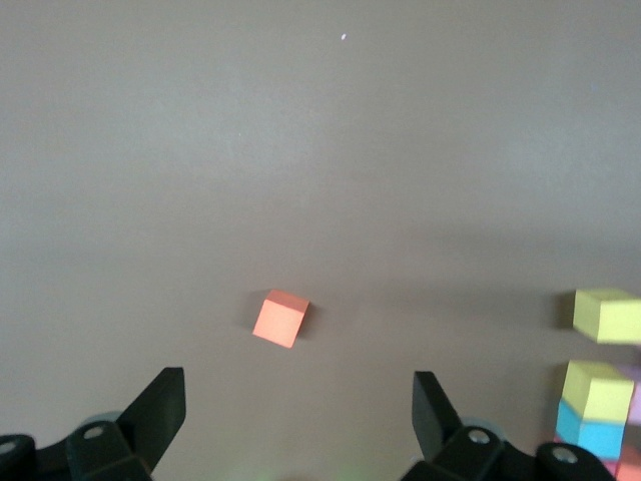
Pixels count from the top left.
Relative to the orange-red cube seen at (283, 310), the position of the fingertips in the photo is lower.
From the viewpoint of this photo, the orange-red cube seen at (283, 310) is 23 inches away.
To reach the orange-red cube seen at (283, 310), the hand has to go left.
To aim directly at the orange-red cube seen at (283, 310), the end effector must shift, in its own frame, down.
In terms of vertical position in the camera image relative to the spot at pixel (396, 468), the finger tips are further up.
